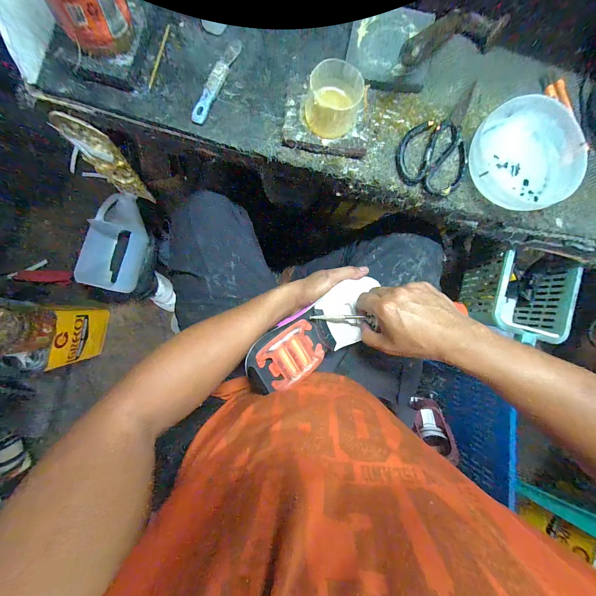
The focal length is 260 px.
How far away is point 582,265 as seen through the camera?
1.507ft

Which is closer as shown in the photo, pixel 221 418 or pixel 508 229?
pixel 221 418

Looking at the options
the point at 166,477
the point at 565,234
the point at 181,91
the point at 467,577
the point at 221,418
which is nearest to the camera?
the point at 467,577

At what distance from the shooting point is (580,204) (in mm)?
396

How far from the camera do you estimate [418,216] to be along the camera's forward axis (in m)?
0.41

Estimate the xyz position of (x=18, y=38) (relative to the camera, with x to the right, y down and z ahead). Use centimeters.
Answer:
(-33.2, -30.7, 30.6)

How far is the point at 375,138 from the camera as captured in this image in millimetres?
367

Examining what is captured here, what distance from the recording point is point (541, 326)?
50.9 cm

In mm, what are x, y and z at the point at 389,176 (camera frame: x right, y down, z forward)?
(130, -173, 369)

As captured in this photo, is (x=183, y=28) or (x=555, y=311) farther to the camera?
(x=555, y=311)

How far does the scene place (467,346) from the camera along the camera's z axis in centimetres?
28.4

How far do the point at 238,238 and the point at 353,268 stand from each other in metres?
0.20

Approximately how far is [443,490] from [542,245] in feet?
1.39

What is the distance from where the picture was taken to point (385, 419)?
30.7cm

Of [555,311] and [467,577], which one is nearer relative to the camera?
[467,577]

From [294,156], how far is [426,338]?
29.6 centimetres

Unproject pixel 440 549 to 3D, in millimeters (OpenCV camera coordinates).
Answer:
(94, 166, 171)

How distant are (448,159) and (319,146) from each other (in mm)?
192

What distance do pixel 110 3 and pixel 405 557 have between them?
58.8cm

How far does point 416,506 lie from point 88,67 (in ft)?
1.94

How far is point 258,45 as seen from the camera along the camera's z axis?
369 mm

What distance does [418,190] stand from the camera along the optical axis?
375mm

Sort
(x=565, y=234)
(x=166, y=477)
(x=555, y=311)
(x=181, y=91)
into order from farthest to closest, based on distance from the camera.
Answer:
1. (x=555, y=311)
2. (x=565, y=234)
3. (x=181, y=91)
4. (x=166, y=477)
